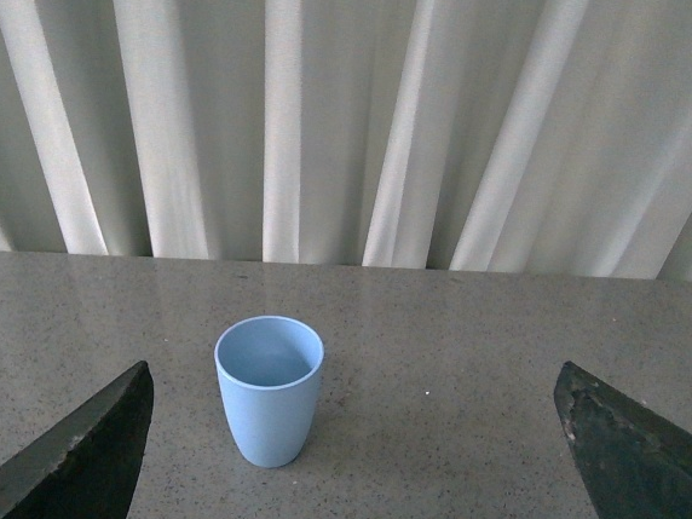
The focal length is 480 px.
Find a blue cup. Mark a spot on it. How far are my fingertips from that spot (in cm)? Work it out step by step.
Where the fingertips would meet: at (346, 380), depth ≈ 10.2 cm
Blue cup: at (269, 390), depth ≈ 30.9 cm
Forward = object depth − fingertip depth = 30.9 − 10.2 = 20.7 cm
Right of the fingertips ≈ -3.1 cm
Down from the fingertips ≈ 5.0 cm
Distance = √(forward² + right² + down²) = √(20.7² + (-3.1)² + 5.0²) = 21.5 cm
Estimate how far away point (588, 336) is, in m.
0.534
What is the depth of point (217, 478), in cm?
37.2
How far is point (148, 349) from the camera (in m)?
0.495
